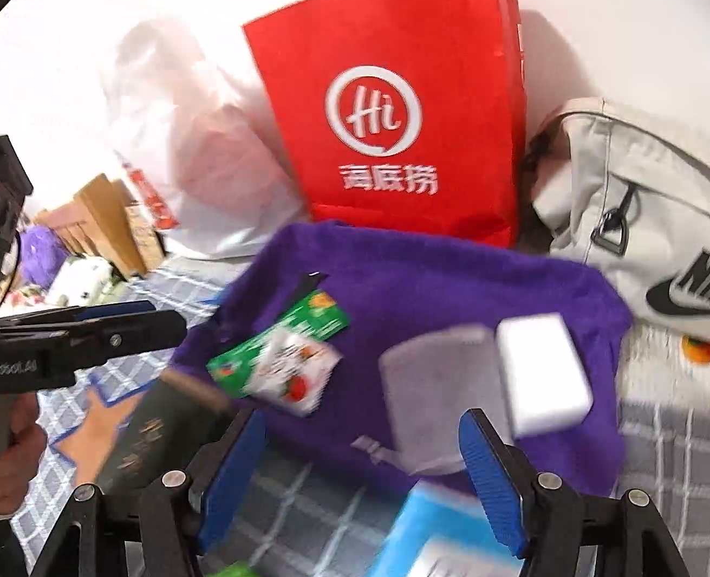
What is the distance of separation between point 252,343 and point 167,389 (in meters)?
0.091

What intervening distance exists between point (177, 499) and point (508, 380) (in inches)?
8.03

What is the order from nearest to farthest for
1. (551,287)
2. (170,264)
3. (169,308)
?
(551,287)
(169,308)
(170,264)

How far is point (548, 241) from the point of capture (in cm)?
31.5

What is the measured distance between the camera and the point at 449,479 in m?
0.178

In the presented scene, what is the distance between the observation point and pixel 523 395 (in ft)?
0.593

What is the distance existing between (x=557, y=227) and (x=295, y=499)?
1.029 ft

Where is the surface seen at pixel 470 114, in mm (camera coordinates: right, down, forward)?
(85, -134, 217)

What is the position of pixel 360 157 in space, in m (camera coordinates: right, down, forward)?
(0.005, -0.122, 0.293)

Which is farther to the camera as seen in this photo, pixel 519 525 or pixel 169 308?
pixel 169 308

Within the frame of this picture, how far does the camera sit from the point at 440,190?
0.278 m

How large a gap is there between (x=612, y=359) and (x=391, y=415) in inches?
6.61

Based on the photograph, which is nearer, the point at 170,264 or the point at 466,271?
the point at 466,271

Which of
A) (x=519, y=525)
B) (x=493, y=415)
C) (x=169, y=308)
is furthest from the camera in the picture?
(x=169, y=308)

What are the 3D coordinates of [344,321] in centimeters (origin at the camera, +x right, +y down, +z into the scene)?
(-0.9, 2.8, 29.1)

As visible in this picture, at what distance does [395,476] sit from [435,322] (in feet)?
0.465

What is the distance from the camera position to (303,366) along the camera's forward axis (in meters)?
0.256

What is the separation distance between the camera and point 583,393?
0.539 ft

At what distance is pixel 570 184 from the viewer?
234mm

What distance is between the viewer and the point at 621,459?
0.131 meters

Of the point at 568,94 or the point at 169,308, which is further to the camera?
the point at 169,308

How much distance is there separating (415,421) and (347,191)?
0.228m

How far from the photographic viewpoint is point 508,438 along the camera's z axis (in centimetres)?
18.3
